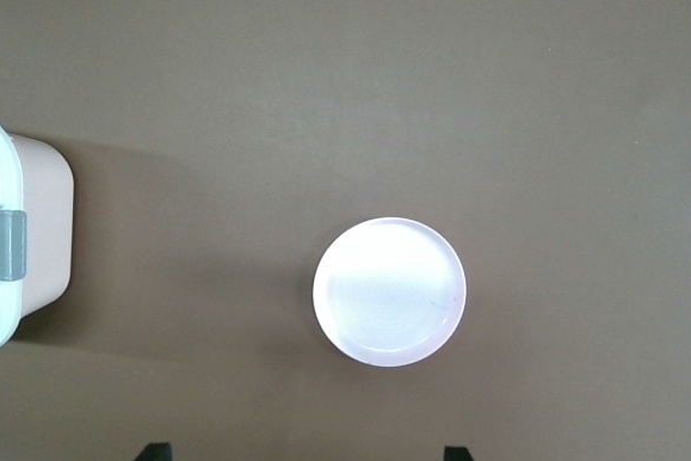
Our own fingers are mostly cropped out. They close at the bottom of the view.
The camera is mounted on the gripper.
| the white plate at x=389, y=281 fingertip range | 16.5 in |
